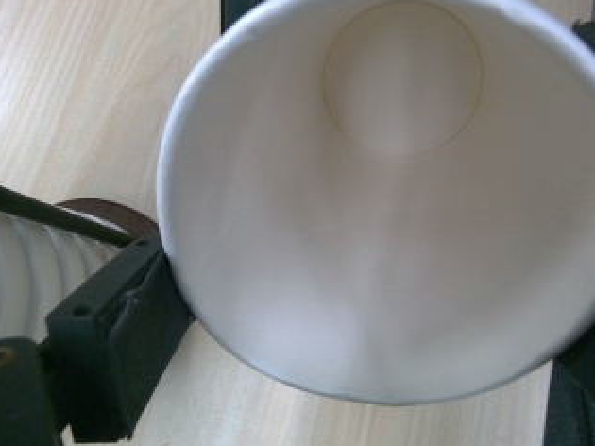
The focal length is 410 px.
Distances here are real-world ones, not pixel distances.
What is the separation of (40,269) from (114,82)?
158mm

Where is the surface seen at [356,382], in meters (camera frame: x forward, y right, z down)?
(0.083, 0.012, 0.033)

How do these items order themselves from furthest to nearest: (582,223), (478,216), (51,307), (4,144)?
(4,144) → (51,307) → (478,216) → (582,223)

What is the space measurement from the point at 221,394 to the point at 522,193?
0.584ft

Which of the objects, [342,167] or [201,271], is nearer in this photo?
[201,271]

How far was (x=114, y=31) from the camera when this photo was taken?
0.849 ft

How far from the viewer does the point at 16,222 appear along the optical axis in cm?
12.8

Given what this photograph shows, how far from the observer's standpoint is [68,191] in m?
0.24

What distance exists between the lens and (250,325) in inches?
3.34

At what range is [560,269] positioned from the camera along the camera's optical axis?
72 mm

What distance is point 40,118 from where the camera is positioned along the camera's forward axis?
0.818ft

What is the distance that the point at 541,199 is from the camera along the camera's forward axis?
77mm

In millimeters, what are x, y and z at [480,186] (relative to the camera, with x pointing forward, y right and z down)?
(93, 42, -9)

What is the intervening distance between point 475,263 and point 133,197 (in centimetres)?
19.8

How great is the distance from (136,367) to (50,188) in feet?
0.69

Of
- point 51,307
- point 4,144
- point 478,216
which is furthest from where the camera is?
point 4,144

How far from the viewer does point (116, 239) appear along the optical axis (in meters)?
0.18

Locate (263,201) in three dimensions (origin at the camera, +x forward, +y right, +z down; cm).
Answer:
(9.1, -0.7, -0.5)

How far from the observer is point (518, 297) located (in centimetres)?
7.8

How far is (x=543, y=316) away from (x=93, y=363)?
0.08 m

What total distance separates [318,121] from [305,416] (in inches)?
6.16

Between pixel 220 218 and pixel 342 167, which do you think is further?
pixel 342 167
